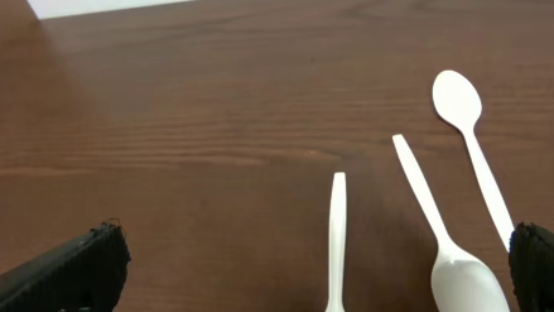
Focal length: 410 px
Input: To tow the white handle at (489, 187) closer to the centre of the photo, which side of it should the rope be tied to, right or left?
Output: left
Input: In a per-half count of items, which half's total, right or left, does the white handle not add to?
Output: left
